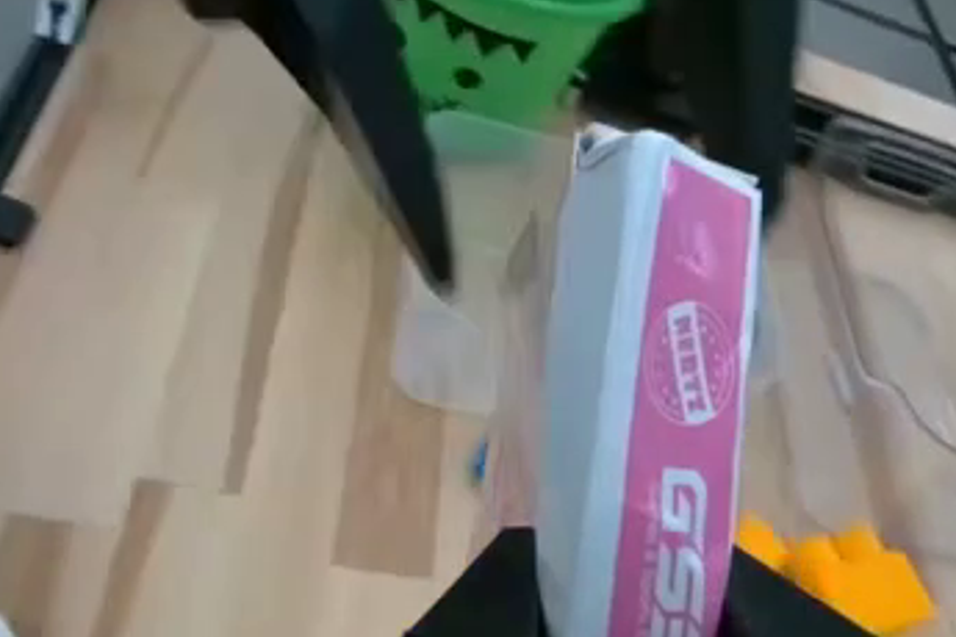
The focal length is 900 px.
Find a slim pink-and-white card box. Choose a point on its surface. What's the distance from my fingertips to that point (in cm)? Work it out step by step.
Where the fingertips would meet: pixel (616, 566), depth ≈ 10.9 cm
Slim pink-and-white card box: pixel (647, 438), depth ≈ 8.1 cm
Ahead = object depth - fingertip depth = 8.1 - 10.9 = -2.8 cm
Right of the fingertips ≈ 0.0 cm
Down from the fingertips ≈ -1.6 cm
Distance = √(ahead² + right² + down²) = √((-2.8)² + 0.0² + (-1.6)²) = 3.2 cm
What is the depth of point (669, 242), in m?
0.086
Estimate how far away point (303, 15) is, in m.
0.129
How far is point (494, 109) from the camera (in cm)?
53.4
